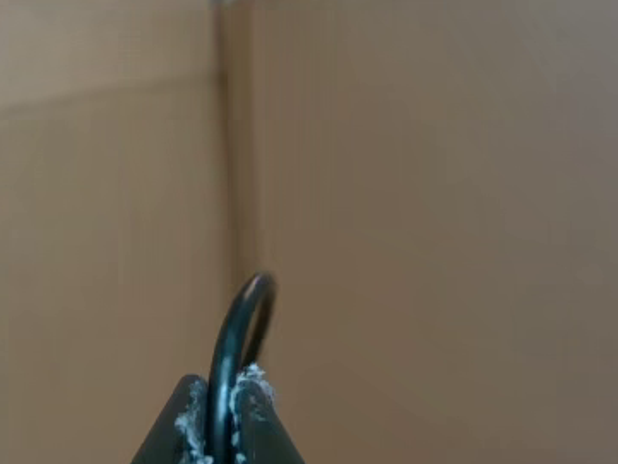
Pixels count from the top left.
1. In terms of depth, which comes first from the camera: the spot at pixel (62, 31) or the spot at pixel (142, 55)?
The spot at pixel (62, 31)
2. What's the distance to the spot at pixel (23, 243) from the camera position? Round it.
Around 21 inches
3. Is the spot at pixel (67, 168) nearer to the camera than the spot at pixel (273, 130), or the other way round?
The spot at pixel (67, 168)
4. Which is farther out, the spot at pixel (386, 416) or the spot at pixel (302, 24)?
The spot at pixel (386, 416)
